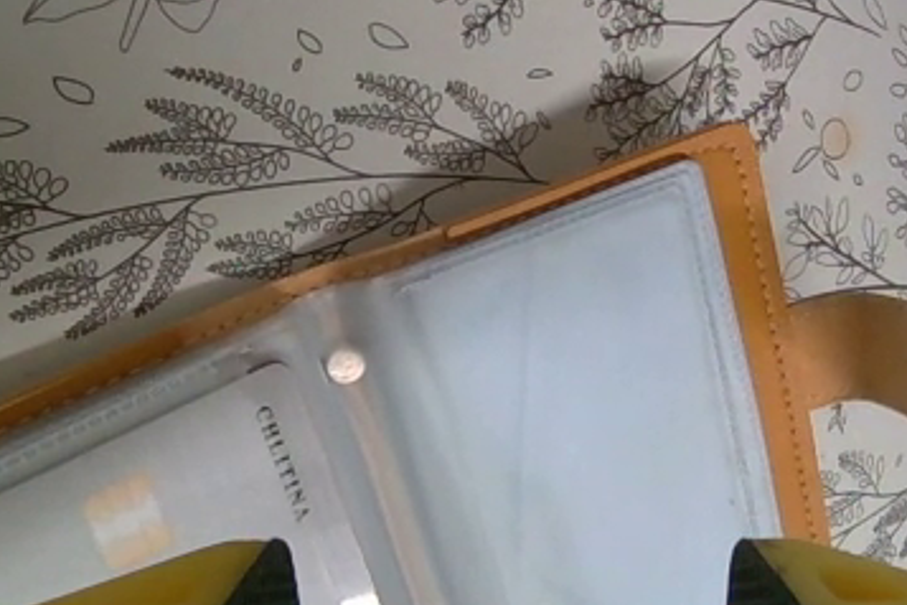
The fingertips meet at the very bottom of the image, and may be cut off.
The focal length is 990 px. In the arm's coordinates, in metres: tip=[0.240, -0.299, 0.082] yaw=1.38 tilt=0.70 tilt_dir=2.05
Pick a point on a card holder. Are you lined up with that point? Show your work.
Card holder: pixel (537, 352)
Going straight down, the gripper lands at: (296, 456)
Offset right in the picture ≈ 0.039 m
Offset up in the picture ≈ 0.012 m
Picture right, in the arm's axes = (cos(yaw), sin(yaw)) = (cos(1.38), sin(1.38)) = (0.190, 0.982)
Picture up, in the arm's axes = (-sin(yaw), cos(yaw)) = (-0.982, 0.190)
Move = offset right * picture right + offset up * picture up = 0.039 * (0.190, 0.982) + 0.012 * (-0.982, 0.190) = (-0.004, 0.041) m
Goal = tip + move = (0.240, -0.299) + (-0.004, 0.041) = (0.236, -0.258) m
Length of the move = sqrt((-0.004)^2 + 0.041^2) = 0.041 m
Lined up (within 0.02 m)? 0.041 >= 0.02, so no
